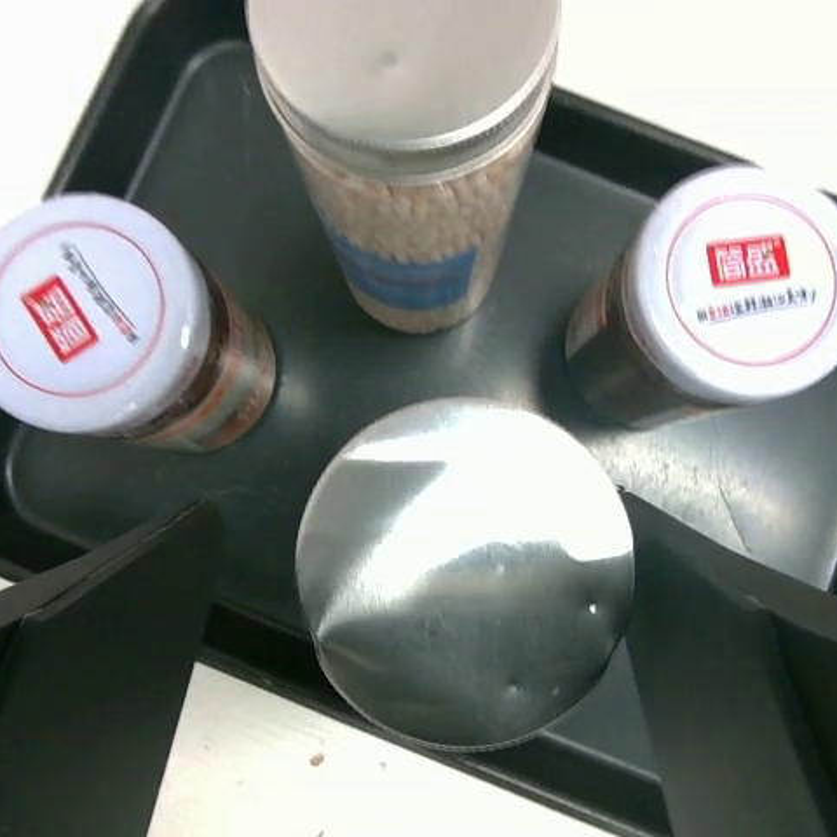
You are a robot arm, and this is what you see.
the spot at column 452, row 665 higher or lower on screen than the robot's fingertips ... lower
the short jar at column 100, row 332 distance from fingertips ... 0.092 m
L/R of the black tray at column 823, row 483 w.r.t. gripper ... right
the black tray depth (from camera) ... 0.265 m
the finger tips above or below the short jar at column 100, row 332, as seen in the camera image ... below
